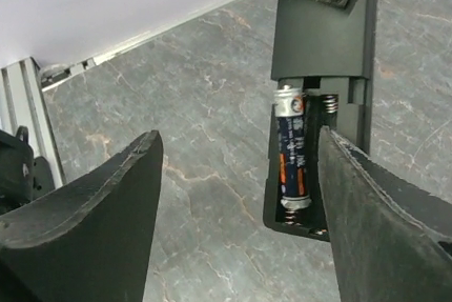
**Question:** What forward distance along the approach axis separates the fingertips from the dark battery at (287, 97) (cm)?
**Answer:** 1.7 cm

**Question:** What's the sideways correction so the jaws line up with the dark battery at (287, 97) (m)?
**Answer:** right: 0.017 m

